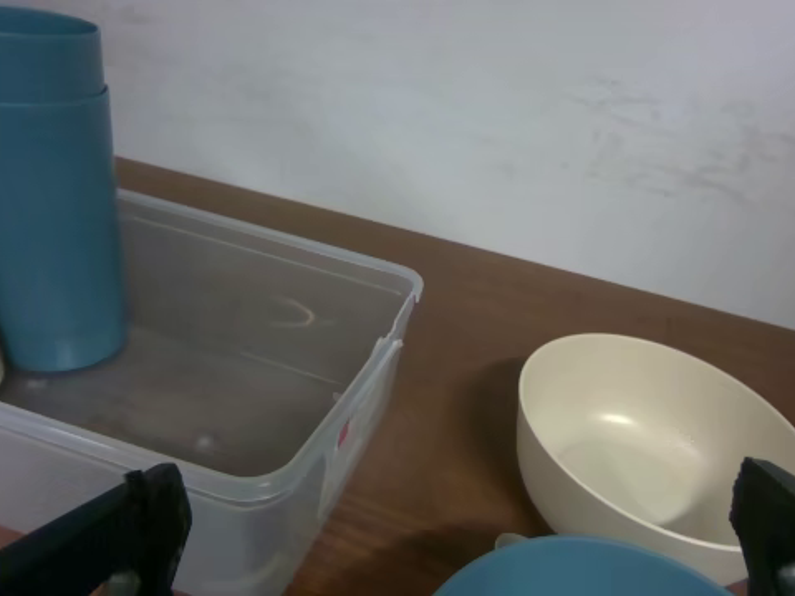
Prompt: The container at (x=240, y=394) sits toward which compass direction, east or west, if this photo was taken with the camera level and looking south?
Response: east

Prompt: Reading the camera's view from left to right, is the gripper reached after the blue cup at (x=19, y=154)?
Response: yes

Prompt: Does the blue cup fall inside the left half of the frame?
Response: yes

